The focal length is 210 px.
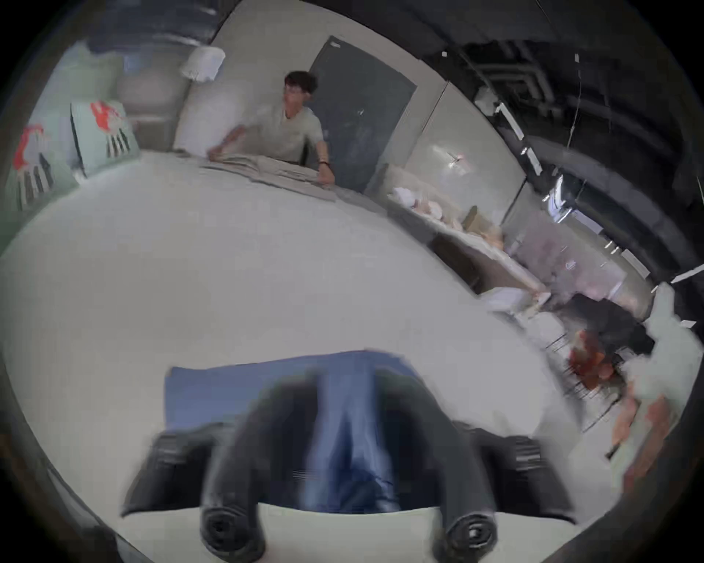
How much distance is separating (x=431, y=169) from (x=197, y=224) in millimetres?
3658

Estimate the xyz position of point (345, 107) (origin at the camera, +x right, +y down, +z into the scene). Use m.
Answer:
(-0.092, -2.273, 2.110)

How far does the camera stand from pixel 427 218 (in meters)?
2.36

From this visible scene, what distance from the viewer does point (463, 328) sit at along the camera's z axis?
44.2 centimetres

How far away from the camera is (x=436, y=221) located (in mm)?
2598

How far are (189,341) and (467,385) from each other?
0.40 meters

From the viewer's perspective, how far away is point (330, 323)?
11.42 inches

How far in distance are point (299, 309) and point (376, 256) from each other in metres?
0.33

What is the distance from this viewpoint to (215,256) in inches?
11.62

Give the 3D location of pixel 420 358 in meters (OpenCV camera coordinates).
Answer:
(0.107, 0.121, 0.303)

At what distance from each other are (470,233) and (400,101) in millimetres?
3046

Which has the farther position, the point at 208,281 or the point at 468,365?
the point at 468,365

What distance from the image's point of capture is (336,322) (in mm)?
296

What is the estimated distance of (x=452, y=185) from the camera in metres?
3.40

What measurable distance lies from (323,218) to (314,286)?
1.240 feet

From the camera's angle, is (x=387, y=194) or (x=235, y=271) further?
(x=387, y=194)

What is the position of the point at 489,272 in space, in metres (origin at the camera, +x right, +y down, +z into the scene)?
(1.116, -0.074, 1.466)

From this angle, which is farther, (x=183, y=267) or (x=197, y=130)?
(x=197, y=130)

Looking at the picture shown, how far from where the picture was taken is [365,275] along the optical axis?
1.484ft

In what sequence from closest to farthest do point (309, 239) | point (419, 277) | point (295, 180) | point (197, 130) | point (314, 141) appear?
point (309, 239) < point (419, 277) < point (295, 180) < point (314, 141) < point (197, 130)

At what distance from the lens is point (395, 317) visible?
14.54 inches

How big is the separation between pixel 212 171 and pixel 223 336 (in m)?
0.82

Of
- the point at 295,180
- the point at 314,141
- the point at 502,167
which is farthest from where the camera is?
the point at 502,167
